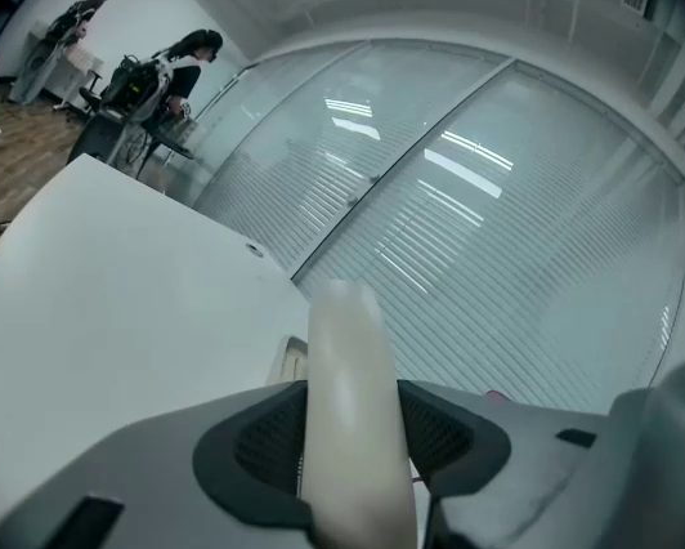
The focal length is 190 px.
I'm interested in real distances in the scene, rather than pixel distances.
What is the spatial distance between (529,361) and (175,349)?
0.689 metres

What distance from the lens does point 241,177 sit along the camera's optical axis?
3.243 feet

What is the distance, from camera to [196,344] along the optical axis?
19.9 centimetres

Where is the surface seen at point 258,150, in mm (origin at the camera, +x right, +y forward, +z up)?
(-497, 1003, 730)

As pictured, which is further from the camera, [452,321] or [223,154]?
[223,154]

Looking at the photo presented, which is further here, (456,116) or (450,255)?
(456,116)

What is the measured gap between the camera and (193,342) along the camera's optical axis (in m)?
0.199

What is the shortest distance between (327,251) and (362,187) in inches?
9.53

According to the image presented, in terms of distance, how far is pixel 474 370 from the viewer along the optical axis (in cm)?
39.4

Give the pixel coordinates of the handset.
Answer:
[352, 394]

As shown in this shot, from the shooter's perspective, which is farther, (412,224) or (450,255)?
(412,224)

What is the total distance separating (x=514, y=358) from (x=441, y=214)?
444mm

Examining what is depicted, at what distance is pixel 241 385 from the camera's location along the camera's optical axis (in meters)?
0.199

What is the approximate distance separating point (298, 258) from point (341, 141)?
542mm

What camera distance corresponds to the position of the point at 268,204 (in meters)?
0.816

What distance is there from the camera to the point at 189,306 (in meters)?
0.239

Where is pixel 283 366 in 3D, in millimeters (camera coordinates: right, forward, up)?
(-58, 176, -90)

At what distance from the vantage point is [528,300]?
1.240ft
